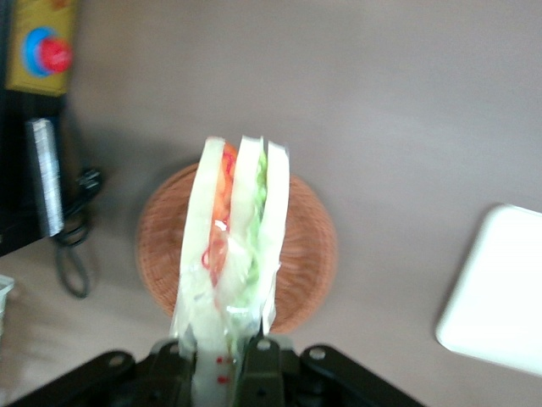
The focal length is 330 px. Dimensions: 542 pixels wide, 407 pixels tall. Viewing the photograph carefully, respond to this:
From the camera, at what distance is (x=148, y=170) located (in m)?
0.515

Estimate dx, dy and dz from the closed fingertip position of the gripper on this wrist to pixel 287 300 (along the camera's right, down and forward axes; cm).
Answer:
(3.5, 9.8, 36.9)

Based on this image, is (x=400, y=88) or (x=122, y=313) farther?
(x=122, y=313)

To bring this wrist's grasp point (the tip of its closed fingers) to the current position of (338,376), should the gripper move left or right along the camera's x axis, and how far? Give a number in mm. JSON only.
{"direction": "right", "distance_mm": 31}

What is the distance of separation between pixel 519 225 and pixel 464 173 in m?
0.127

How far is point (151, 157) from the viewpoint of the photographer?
20.08 inches

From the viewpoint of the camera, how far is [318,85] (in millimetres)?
481

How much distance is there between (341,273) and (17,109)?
1.669ft

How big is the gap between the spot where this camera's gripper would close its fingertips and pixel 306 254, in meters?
0.364

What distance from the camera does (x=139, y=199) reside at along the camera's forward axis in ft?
1.725

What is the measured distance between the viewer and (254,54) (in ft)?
1.553

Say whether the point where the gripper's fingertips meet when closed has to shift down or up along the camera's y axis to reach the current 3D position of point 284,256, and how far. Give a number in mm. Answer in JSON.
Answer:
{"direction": "down", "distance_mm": 26}

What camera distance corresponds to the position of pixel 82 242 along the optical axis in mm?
545

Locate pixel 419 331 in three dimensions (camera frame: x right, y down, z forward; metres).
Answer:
(0.255, 0.215, 0.569)

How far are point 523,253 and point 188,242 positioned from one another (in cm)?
60.0

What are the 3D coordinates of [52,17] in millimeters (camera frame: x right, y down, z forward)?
(-285, -246, 423)

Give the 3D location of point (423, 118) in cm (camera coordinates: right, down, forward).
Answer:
(22.3, -13.4, 48.8)

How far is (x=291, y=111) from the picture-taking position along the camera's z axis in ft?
1.607

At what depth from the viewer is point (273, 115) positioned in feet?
1.614

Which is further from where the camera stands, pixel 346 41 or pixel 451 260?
pixel 451 260

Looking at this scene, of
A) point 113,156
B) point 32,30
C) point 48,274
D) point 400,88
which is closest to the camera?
point 32,30

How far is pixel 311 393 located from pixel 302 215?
0.401 meters

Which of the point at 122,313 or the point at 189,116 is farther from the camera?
the point at 122,313

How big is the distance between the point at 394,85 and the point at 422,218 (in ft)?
0.689

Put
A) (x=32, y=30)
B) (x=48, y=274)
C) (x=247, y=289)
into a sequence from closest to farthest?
(x=247, y=289) → (x=32, y=30) → (x=48, y=274)

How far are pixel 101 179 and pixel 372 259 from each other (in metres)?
0.454

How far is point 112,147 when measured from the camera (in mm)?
508
